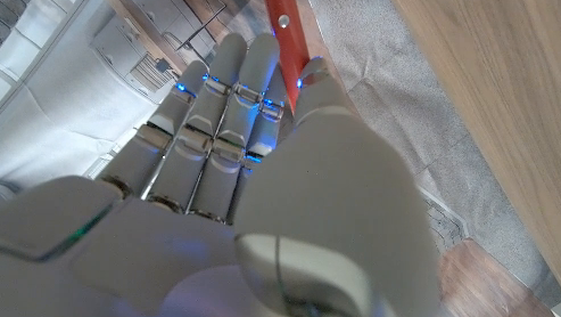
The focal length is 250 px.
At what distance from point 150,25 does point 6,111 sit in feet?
0.900

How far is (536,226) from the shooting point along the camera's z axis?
0.561 m

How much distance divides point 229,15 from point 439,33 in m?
0.306

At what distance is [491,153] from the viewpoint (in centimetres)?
50.1

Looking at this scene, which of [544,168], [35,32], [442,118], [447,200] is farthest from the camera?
[447,200]

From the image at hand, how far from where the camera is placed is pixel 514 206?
0.573 metres

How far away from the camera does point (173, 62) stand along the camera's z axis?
1.239 ft

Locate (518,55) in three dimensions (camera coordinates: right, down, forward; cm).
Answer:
(26.3, -10.7, 31.7)

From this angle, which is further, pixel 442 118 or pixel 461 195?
pixel 461 195

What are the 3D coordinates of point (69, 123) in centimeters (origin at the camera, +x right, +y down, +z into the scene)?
(-34.8, -5.3, 37.6)

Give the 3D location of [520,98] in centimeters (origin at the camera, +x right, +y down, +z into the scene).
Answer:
(30.1, -7.1, 36.0)

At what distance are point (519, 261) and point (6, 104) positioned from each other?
1098 millimetres

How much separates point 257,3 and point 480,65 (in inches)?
12.49

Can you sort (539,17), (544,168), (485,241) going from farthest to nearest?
(485,241) → (544,168) → (539,17)

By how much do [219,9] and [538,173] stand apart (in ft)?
1.784

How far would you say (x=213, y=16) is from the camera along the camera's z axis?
1.244 ft

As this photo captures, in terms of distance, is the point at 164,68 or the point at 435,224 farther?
the point at 435,224

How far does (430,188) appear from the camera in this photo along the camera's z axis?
0.578 meters

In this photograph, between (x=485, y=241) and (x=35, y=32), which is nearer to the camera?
(x=35, y=32)

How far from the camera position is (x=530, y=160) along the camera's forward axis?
42.9cm

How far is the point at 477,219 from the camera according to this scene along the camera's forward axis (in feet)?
2.066

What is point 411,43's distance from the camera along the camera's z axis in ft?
1.493

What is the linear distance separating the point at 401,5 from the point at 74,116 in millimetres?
538
